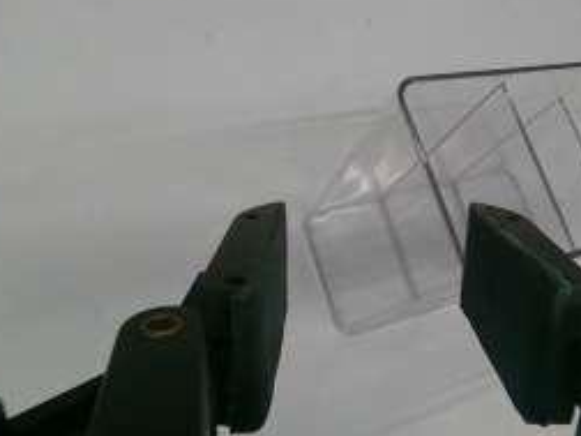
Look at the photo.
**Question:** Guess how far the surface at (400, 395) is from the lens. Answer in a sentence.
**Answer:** The camera sees the surface at (400, 395) at a depth of 0.209 m.

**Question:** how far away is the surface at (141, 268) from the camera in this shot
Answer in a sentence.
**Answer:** The distance from the camera to the surface at (141, 268) comes out to 0.205 m.

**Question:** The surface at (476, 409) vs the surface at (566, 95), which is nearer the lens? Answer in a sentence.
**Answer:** Of the surface at (566, 95) and the surface at (476, 409), the one nearer the lens is the surface at (566, 95).

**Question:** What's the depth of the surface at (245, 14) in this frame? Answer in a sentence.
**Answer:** The camera is separated from the surface at (245, 14) by 0.260 m.

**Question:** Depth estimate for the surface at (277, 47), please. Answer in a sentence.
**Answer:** From the lens, the surface at (277, 47) is about 0.258 m away.

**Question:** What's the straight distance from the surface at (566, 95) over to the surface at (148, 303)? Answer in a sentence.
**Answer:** The segment joining the surface at (566, 95) and the surface at (148, 303) has a length of 0.177 m.

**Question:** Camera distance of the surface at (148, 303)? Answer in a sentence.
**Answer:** The surface at (148, 303) has a depth from the camera of 0.200 m.

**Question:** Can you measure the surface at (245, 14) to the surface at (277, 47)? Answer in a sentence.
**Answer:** In the real scene, the surface at (245, 14) and the surface at (277, 47) are separated by 0.023 m, point to point.

